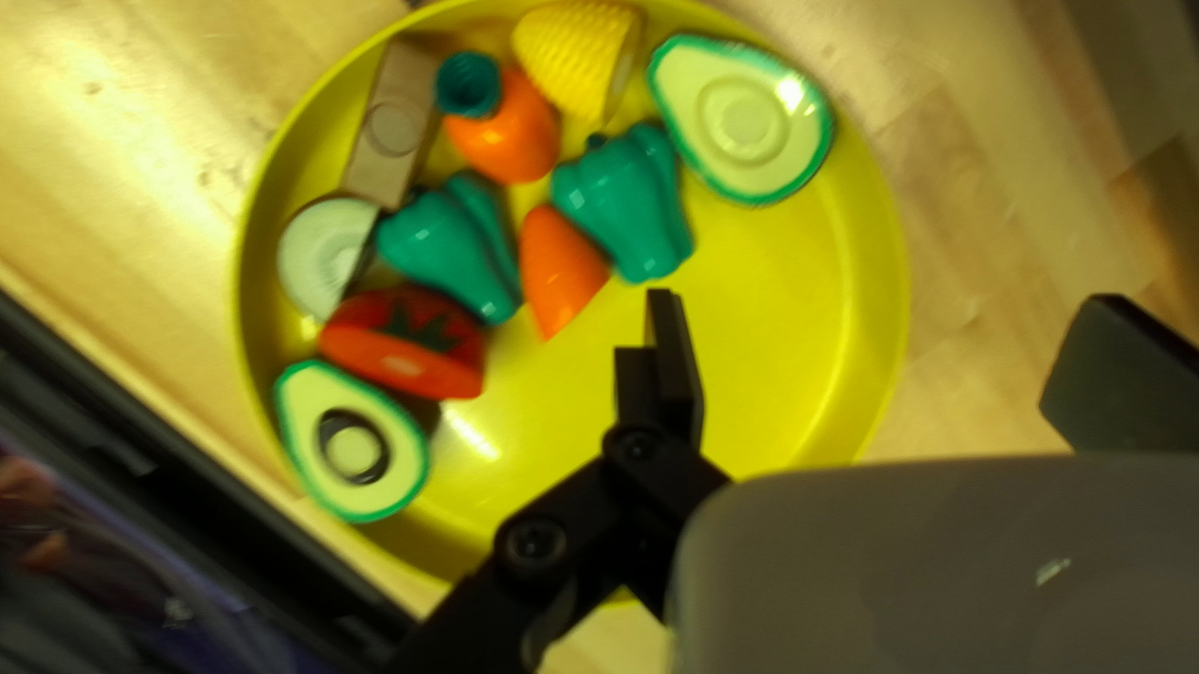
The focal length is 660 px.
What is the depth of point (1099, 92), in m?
0.26
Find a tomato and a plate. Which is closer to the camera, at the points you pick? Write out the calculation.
Tomato: at (405, 342), depth ≈ 22.0 cm
Plate: at (774, 337), depth ≈ 27.7 cm
Compare the depths: 22.0 < 27.7
Closer to the camera: tomato
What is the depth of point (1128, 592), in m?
0.06
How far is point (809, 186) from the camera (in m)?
0.26
